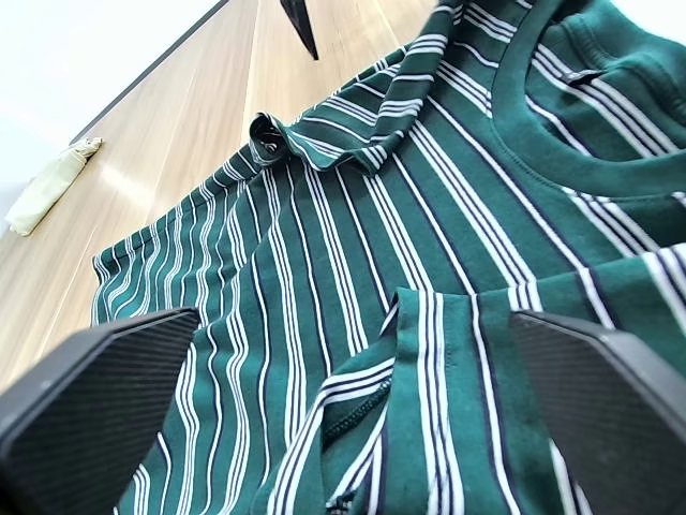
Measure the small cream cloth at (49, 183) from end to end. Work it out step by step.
Physical span ≈ 20.6 cm
Edges: (12, 229), (87, 138)
Span in the image = √((87 - 12)² + (229 - 138)²) = 118 px
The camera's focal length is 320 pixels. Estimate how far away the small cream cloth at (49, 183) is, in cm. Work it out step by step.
Distance from the camera = focal length · physical span / span in the image = 320 · 20.6 / 118 = 55.9 cm
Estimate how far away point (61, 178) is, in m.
0.575
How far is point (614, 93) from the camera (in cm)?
13.6
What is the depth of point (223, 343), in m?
0.195
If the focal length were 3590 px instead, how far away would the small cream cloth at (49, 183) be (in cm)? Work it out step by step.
Distance from the camera = focal length · physical span / span in the image = 3590 · 20.6 / 118 = 626.7 cm
